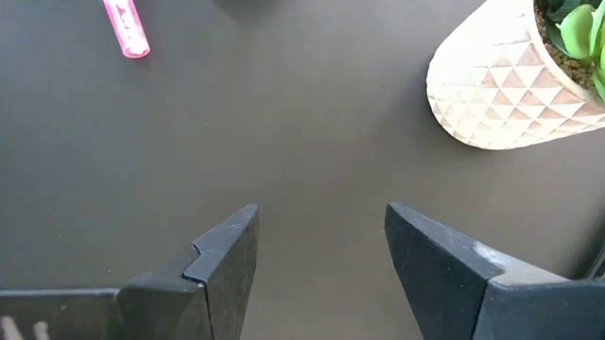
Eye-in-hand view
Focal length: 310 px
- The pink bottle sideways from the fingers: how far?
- Left by 15.4 cm
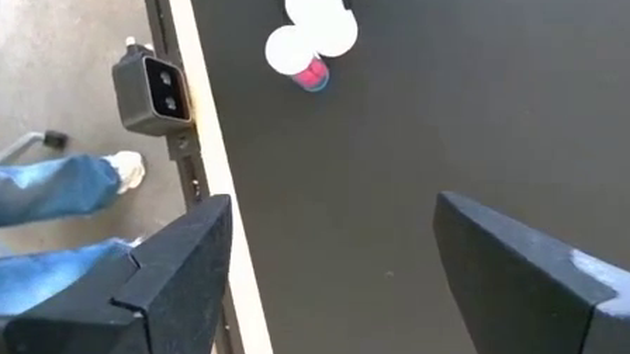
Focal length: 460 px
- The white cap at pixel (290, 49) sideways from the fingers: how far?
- Left by 1.8 cm
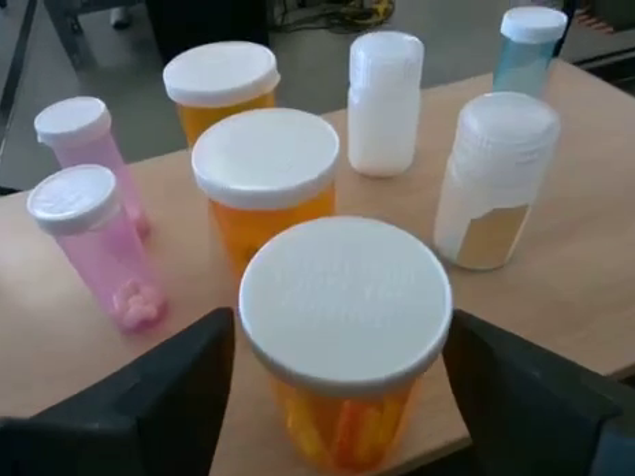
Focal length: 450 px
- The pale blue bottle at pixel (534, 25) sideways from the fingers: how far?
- Right by 9.4 cm
